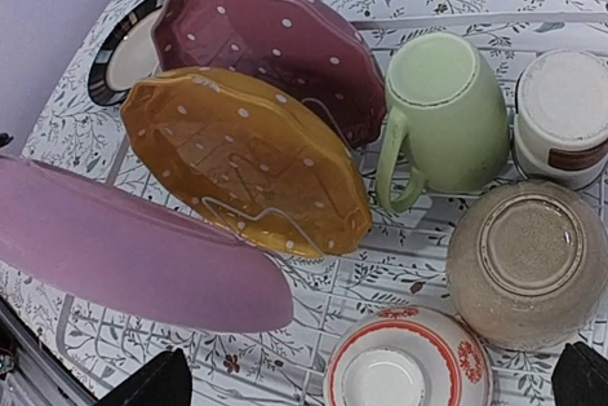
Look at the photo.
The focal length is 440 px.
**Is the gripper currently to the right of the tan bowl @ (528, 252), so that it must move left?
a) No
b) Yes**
a) No

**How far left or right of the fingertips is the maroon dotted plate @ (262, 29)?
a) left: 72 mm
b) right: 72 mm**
a) left: 72 mm

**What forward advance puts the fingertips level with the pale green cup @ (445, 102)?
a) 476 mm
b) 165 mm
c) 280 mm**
b) 165 mm

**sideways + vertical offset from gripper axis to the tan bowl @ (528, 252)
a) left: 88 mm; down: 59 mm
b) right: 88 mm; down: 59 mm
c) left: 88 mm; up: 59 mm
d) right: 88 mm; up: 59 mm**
b) right: 88 mm; down: 59 mm

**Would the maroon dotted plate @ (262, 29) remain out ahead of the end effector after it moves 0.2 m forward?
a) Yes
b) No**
a) Yes

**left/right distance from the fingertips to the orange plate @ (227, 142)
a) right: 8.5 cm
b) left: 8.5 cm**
b) left: 8.5 cm

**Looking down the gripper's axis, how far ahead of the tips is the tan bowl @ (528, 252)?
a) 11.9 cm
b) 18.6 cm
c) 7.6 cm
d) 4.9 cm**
a) 11.9 cm

